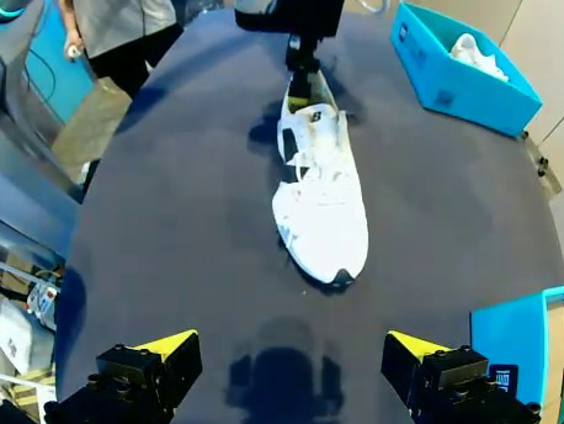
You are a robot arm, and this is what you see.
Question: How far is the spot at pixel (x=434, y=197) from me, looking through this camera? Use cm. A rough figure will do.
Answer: approximately 36 centimetres

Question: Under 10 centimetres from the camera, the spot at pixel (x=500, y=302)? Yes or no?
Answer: no

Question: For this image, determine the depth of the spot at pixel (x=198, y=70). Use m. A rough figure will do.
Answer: approximately 0.53 metres

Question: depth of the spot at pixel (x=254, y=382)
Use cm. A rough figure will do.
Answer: approximately 25 centimetres

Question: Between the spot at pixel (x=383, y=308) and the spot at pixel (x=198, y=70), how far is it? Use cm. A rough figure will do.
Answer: approximately 61 centimetres

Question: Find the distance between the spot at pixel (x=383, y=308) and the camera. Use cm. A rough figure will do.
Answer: approximately 29 centimetres

